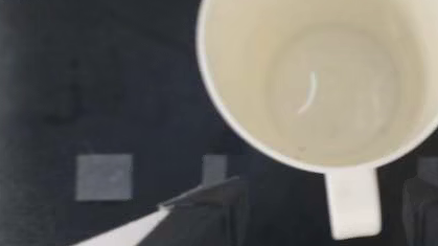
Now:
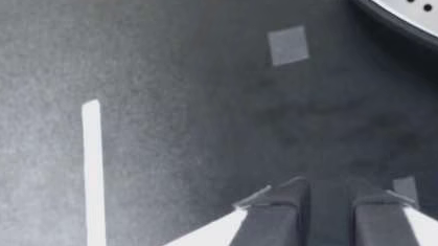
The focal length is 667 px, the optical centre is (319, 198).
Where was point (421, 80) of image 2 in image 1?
out of view
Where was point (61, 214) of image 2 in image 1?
out of view
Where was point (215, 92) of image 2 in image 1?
out of view
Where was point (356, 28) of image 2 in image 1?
out of view
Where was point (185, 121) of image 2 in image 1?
out of view
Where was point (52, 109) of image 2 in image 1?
out of view
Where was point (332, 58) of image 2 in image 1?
out of view
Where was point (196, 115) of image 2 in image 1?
out of view
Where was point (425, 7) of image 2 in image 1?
out of view
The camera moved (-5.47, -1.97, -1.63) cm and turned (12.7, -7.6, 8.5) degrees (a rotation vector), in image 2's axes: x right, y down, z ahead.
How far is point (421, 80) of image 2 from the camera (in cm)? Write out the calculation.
In image 1: out of view, so can't triangulate
Depth by eye ~ 32.4 cm
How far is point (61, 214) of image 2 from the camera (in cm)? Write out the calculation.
In image 1: out of view, so can't triangulate
Depth by eye ~ 33.6 cm
